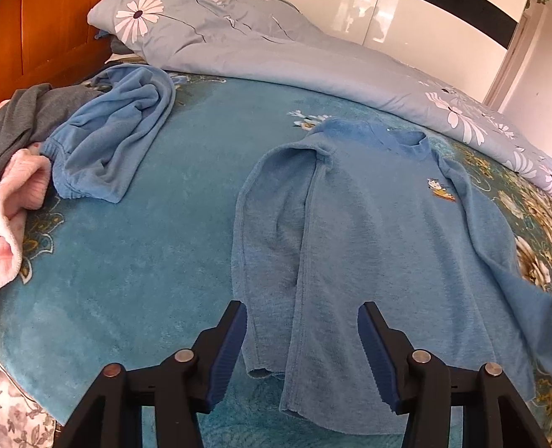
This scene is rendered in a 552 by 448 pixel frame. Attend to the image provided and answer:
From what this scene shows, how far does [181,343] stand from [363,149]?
0.36 meters

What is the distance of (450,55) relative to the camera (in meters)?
1.22

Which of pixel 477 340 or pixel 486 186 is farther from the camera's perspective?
pixel 486 186

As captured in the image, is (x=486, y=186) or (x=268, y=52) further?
(x=268, y=52)

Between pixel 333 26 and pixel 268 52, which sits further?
pixel 333 26

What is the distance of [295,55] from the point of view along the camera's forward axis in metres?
0.59

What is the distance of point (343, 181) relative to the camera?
31.0 cm

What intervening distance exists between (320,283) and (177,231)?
14.2cm

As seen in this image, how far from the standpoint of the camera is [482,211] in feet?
1.02

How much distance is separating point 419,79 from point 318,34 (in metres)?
0.62

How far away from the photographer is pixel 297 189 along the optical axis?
0.965 ft

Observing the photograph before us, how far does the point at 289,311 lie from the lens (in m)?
0.19

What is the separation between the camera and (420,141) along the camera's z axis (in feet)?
1.33

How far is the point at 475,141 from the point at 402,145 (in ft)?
1.07

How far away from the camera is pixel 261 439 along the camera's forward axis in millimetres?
126

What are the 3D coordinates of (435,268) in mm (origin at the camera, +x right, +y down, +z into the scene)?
(168, 46, 233)

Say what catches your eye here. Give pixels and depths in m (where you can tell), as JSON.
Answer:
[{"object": "teal floral bedspread", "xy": [128, 237], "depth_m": 0.220}, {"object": "blue long-sleeved shirt", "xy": [379, 237], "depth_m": 0.252}, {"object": "wooden headboard", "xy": [44, 19]}, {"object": "small embroidered chest emblem", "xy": [442, 191], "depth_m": 0.342}, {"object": "daisy-print quilt", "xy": [254, 53], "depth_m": 0.562}]

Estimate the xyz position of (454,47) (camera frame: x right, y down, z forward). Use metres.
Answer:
(1.210, -1.292, 1.166)
